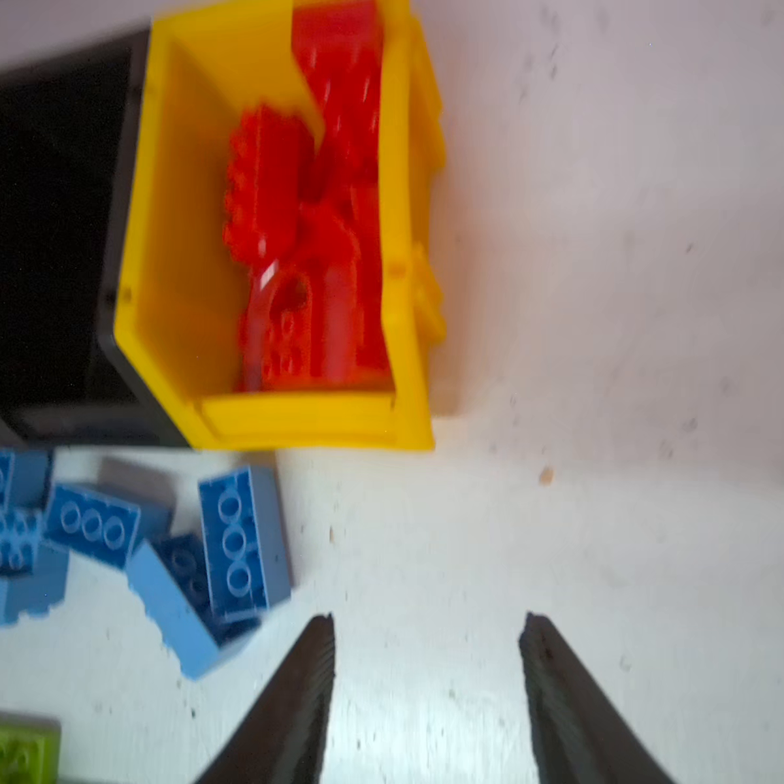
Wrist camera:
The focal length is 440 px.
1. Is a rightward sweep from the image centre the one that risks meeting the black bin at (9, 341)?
no
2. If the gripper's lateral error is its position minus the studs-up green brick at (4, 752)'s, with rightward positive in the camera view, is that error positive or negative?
positive
